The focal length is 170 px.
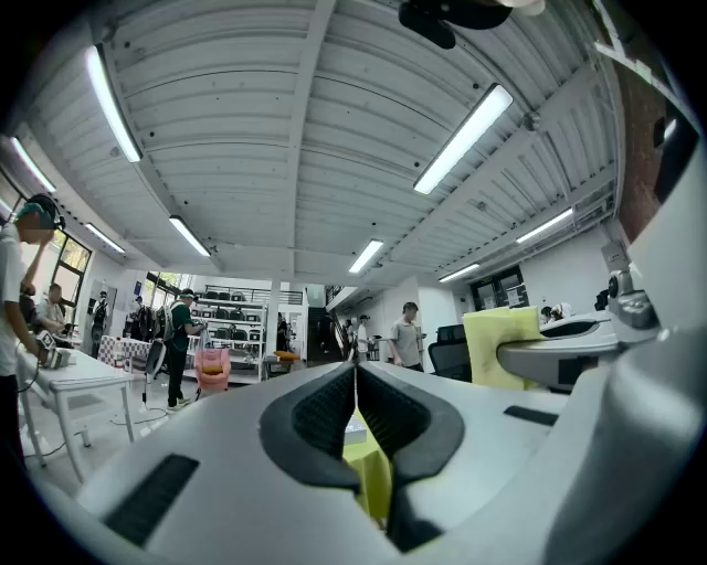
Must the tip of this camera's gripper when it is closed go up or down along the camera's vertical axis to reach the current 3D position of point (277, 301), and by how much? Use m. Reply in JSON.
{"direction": "down", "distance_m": 0.444}

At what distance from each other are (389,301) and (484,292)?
334.7 centimetres

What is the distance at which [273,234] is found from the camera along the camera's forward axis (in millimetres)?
2700

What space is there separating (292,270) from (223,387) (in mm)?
2751

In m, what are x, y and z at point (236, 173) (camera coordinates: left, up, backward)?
(1.350, 1.255, -1.502)

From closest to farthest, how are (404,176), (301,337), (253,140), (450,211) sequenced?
(253,140) → (404,176) → (450,211) → (301,337)

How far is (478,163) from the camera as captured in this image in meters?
1.436

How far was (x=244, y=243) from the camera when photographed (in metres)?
2.752

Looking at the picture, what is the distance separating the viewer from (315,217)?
240.8 centimetres

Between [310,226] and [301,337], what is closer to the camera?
[310,226]

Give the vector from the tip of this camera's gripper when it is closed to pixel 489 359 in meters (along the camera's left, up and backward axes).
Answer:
(-0.119, -0.019, -0.012)

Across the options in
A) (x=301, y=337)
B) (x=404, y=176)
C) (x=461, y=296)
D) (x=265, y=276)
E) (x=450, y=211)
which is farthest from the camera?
(x=301, y=337)

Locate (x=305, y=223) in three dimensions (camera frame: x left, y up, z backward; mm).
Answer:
(763, 927, -2512)

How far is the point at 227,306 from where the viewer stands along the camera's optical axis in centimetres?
340.8

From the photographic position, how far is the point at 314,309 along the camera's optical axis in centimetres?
611.2

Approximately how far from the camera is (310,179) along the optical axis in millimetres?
1749

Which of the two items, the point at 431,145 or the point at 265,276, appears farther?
the point at 265,276

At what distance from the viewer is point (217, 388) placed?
1946mm

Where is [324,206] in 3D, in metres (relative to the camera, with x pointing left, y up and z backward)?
(0.409, 1.046, -2.194)

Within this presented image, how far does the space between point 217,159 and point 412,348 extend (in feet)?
10.870

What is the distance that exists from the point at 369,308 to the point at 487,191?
17.395 ft

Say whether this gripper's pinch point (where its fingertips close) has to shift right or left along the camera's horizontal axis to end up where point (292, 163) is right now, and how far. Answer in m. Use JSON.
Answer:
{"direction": "left", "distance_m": 0.600}

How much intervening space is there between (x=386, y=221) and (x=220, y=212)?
257.0 centimetres

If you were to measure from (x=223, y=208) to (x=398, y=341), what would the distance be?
313.1 centimetres

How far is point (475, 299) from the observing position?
198.84 inches

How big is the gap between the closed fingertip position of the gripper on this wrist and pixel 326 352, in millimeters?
6313

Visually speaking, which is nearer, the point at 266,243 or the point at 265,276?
the point at 266,243
